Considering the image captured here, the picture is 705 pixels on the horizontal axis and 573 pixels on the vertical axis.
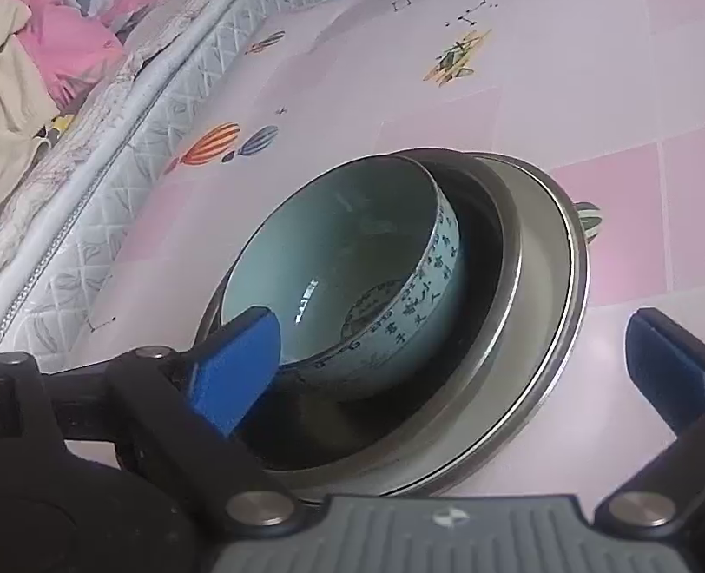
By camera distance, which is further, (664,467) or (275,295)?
(275,295)

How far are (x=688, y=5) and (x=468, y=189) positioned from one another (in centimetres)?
23.1

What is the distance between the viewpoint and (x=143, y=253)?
557 mm

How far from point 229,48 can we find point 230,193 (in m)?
0.747

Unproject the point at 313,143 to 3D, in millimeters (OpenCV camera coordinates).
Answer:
(-32, -114, 513)

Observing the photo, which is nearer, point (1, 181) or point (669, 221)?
point (669, 221)

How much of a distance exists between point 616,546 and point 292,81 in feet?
2.091

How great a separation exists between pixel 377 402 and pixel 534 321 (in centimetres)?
7.7

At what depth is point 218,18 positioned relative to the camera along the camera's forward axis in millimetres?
1141

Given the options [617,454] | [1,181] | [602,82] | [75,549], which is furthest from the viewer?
[1,181]

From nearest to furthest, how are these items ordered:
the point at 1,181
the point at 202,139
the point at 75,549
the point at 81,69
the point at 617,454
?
the point at 75,549, the point at 617,454, the point at 202,139, the point at 1,181, the point at 81,69

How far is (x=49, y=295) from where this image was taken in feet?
2.606

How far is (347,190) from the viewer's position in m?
0.309

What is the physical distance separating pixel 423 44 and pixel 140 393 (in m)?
0.502

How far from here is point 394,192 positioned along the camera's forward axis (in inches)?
11.35

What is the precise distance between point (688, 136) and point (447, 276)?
0.153 metres

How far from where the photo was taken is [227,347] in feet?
0.397

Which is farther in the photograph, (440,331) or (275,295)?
(275,295)

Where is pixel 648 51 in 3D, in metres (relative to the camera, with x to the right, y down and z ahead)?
(0.178, -0.139, 0.345)

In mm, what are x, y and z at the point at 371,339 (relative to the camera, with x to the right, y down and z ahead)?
(6, 19, 233)

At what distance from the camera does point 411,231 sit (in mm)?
287

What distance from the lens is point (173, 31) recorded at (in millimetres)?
1048

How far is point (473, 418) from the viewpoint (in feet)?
0.701
